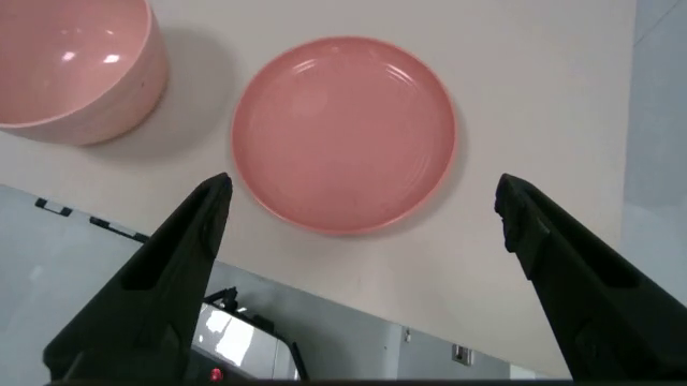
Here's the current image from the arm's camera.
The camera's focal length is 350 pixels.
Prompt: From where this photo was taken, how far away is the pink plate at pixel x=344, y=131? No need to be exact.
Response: 29 cm

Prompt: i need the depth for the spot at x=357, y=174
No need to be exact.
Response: 28 cm

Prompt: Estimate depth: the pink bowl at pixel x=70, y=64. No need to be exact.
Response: 31 cm

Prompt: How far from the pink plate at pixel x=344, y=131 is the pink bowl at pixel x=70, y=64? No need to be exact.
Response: 25 cm

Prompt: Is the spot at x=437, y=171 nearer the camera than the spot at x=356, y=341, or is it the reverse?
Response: the spot at x=437, y=171

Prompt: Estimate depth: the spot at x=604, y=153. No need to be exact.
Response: 27 cm

